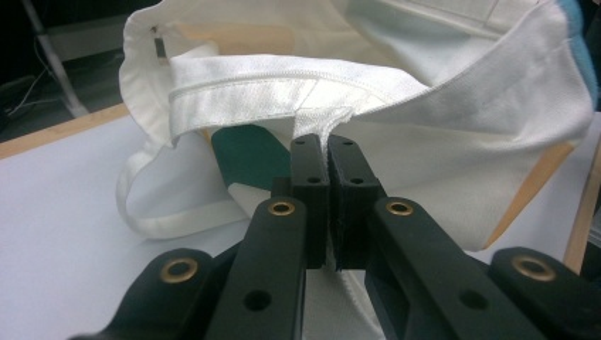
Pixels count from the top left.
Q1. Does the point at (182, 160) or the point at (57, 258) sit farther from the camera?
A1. The point at (182, 160)

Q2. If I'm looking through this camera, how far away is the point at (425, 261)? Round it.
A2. About 0.06 m

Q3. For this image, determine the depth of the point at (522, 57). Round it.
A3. About 0.12 m

